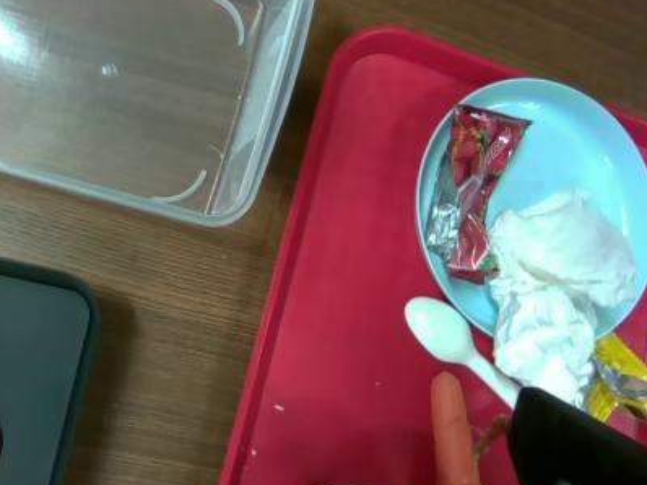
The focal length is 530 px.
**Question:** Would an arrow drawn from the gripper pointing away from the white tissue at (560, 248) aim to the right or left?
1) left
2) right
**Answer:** 1

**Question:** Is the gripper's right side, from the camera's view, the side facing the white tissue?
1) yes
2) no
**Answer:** 1

